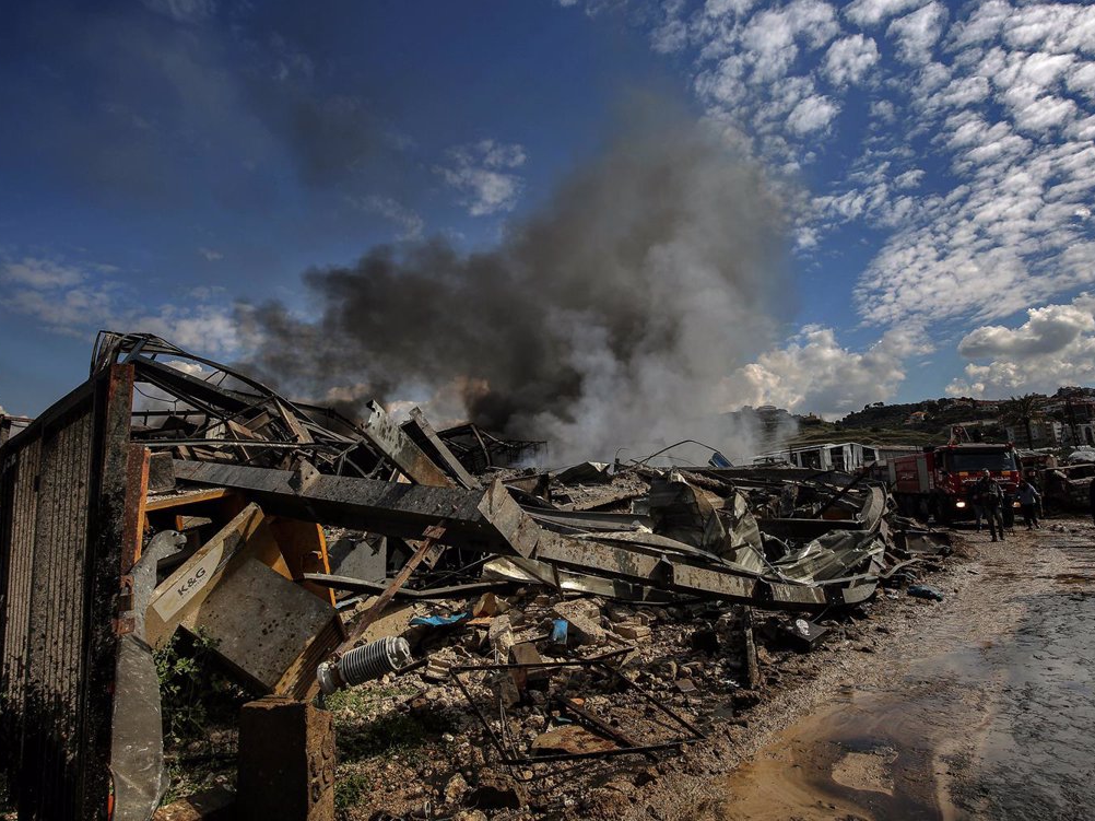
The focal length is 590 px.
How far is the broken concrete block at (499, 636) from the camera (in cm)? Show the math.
Endpoints: (497, 616), (507, 663)
Actual size: about 38.5 cm
Apparent size = sqrt((507 - 497)^2 + (663 - 616)^2) = 48 px
Depth = focal length * actual size / apparent size = 590 * 38.5 / 48 = 473.2 cm
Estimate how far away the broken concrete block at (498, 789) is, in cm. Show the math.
Endpoints: (469, 795), (526, 795)
Actual size: about 26.9 cm
Apparent size = 526 - 469 = 57 px
Depth = focal length * actual size / apparent size = 590 * 26.9 / 57 = 278.4 cm
